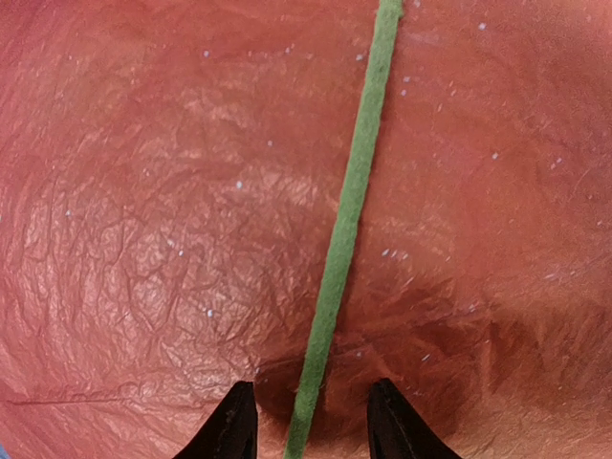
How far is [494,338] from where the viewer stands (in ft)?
0.277

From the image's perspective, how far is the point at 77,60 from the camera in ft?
0.324

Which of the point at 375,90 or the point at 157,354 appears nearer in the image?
the point at 375,90

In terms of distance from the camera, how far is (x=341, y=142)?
0.287ft

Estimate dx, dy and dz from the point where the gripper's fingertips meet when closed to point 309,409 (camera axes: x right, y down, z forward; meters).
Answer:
(-0.001, 0.007, 0.002)

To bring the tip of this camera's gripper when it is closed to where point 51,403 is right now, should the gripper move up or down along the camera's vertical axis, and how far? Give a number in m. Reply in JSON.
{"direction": "down", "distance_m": 0.040}

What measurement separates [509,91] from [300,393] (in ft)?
0.373

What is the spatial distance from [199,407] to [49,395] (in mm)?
99

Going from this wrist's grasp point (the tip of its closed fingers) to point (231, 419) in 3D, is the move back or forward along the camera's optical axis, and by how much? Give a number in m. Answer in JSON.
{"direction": "back", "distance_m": 0.023}

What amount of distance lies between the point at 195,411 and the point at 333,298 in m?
0.069

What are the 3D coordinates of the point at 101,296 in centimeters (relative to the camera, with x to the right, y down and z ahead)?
(-7.7, 2.6, 10.4)

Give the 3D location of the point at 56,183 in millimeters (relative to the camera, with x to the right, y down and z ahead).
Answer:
(-101, -18, 103)

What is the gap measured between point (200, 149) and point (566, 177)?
0.114 metres

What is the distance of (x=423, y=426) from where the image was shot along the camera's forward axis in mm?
64

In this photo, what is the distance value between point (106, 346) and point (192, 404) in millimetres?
42

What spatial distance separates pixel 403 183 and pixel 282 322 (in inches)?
2.10

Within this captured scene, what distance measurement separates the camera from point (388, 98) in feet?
0.277

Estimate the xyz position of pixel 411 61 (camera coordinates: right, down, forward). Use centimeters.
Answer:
(3.0, -4.8, 8.3)

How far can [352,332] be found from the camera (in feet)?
0.300

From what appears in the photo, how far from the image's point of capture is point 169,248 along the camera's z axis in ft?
0.321

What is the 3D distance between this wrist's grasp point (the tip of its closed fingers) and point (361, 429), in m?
0.023

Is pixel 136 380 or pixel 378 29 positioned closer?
pixel 378 29

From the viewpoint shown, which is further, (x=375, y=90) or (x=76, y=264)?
(x=76, y=264)

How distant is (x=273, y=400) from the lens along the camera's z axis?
3.84 inches

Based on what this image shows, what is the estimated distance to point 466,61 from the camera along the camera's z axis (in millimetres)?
80
